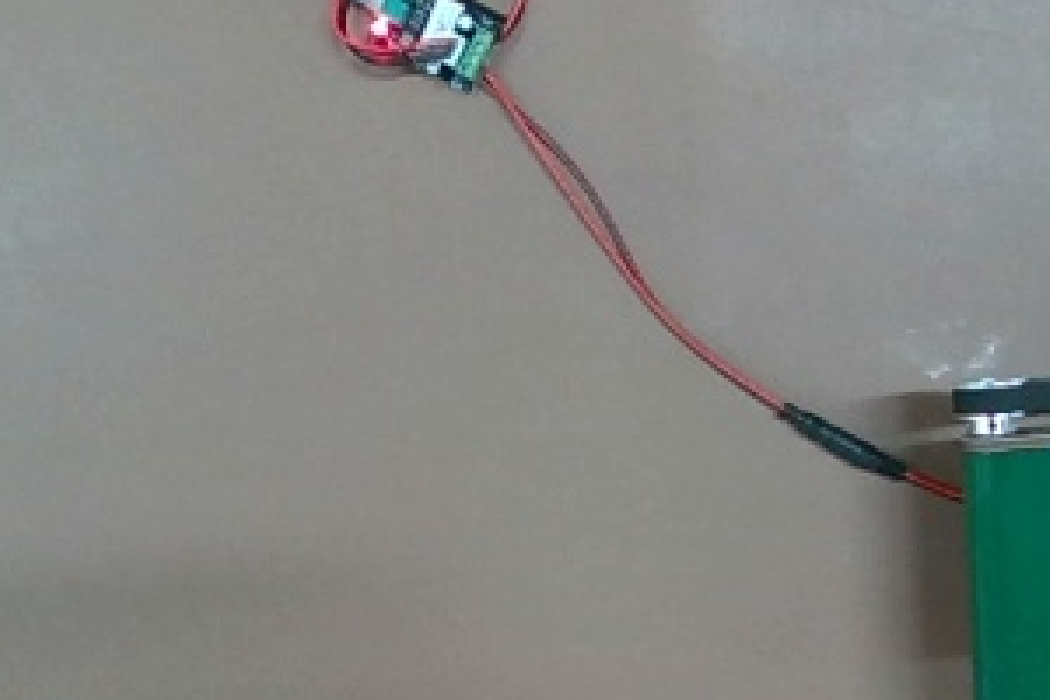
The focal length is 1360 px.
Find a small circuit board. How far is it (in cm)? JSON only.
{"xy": [449, 29], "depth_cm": 55.9}
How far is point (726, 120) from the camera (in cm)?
57.1
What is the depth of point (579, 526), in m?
0.592
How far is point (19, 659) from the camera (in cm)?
60.2
